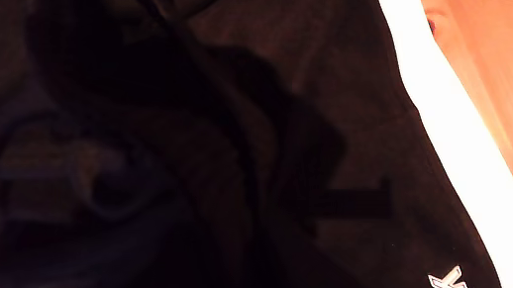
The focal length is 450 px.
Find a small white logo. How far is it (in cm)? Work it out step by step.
Location: (445, 286)
Edge pixels: (430, 283), (464, 283)
Size in the image = 464 - 430 = 34 px
Actual size ≈ 1.8 cm
Depth = focal length × actual size / size in the image = 450 × 1.8 / 34 = 23.8 cm
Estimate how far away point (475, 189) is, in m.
0.26
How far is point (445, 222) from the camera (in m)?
0.25
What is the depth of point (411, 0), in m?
0.27
